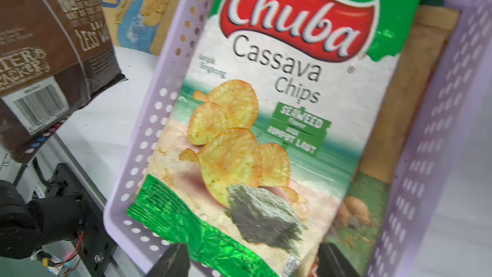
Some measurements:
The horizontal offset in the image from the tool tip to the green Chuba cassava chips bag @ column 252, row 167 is 1 mm left.
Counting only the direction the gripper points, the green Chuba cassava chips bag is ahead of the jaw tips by 97 mm.
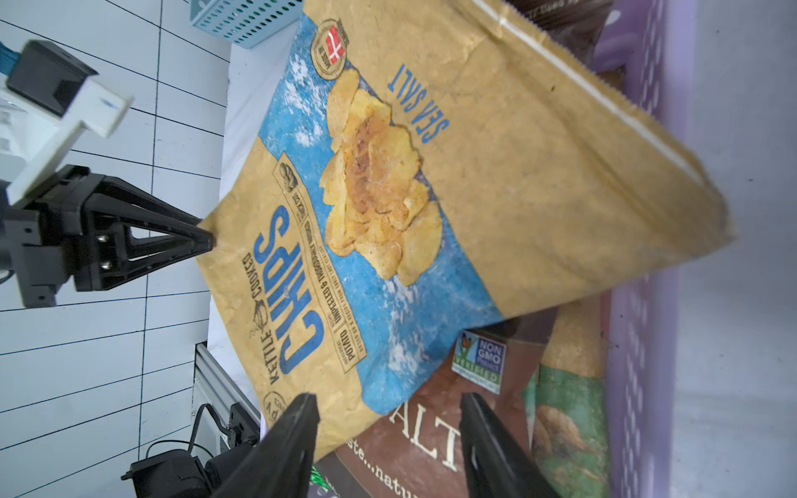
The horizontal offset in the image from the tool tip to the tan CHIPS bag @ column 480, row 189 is 35 mm right.
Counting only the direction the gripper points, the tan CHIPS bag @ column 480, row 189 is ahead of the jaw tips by 44 mm.
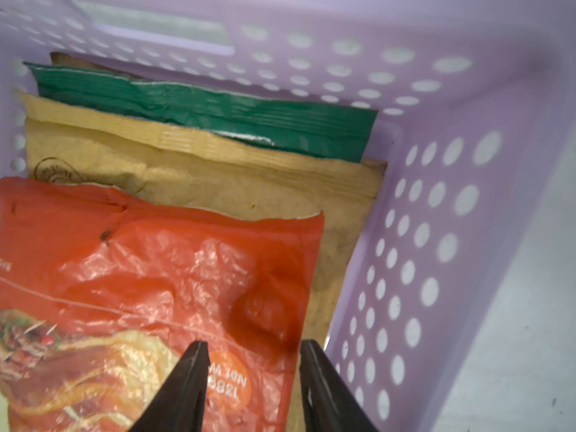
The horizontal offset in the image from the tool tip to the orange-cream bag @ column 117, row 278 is 64 mm left.
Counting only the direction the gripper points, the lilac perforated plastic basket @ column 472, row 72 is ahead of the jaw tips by 18 mm.
